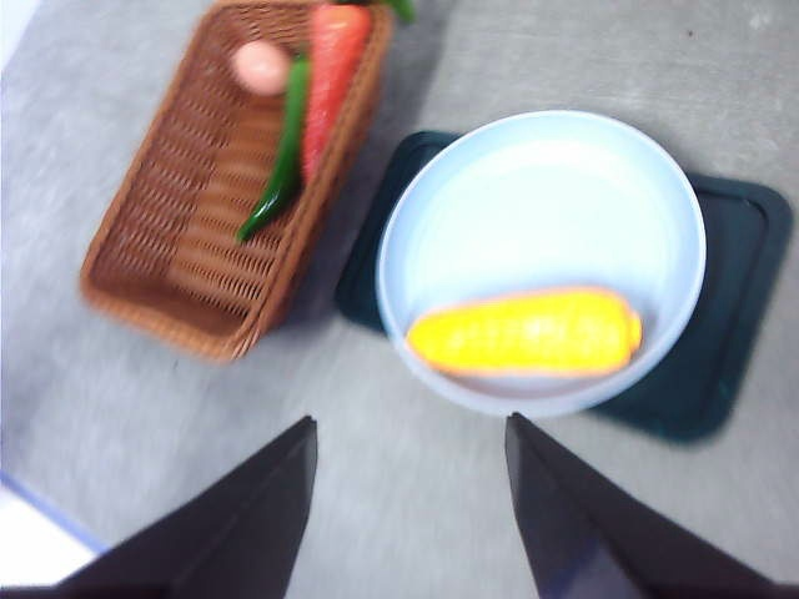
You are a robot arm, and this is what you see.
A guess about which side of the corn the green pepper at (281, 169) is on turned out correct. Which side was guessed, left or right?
Left
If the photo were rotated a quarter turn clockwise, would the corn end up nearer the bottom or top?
Bottom
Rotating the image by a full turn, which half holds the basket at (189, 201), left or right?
Left
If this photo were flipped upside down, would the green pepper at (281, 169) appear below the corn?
Yes
